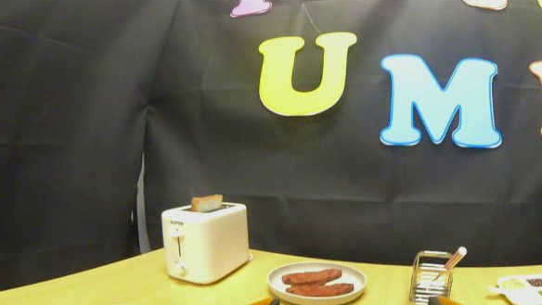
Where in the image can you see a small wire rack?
[432, 279]

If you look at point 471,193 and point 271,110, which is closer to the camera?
point 471,193

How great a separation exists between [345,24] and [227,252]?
83.6 centimetres

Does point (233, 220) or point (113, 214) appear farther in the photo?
point (113, 214)

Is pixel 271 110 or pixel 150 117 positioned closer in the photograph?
pixel 271 110

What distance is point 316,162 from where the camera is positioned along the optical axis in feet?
2.814

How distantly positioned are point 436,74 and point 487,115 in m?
0.193

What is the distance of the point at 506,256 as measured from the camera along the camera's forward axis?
0.564m

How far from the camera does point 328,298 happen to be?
0.471m

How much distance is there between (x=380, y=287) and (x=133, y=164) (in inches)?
41.95

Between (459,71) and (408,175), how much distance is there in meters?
0.367

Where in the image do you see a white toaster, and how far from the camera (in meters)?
(205, 242), 0.608 meters

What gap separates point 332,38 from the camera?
0.894 metres

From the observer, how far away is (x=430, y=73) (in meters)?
0.728

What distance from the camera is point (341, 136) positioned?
0.830 meters

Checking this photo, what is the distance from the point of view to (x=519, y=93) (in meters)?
0.603

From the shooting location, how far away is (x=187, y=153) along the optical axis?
1110 millimetres

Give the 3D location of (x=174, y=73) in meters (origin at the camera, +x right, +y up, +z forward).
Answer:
(-0.422, 0.379, 1.209)

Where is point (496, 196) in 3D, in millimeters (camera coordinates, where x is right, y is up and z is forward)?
(558, -120, 604)
